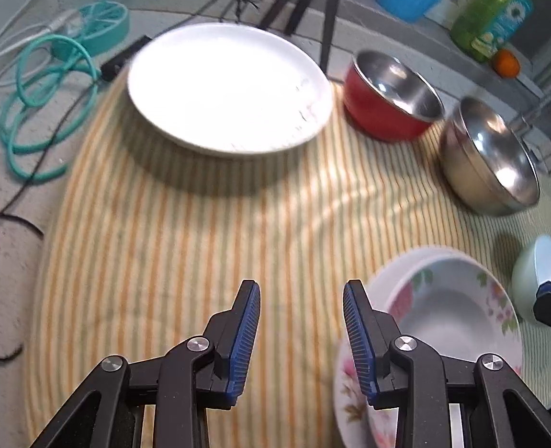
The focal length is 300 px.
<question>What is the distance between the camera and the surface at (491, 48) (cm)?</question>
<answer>Around 35.9 centimeters</answer>
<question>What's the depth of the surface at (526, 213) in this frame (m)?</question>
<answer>Around 0.330 meters</answer>
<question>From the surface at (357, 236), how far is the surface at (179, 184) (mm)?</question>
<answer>Around 142 millimeters</answer>
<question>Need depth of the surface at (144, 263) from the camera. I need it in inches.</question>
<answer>Around 7.0 inches</answer>
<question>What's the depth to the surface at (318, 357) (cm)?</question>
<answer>Around 18.2 centimeters</answer>
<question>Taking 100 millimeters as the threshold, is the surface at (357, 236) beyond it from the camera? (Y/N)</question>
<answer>Y</answer>
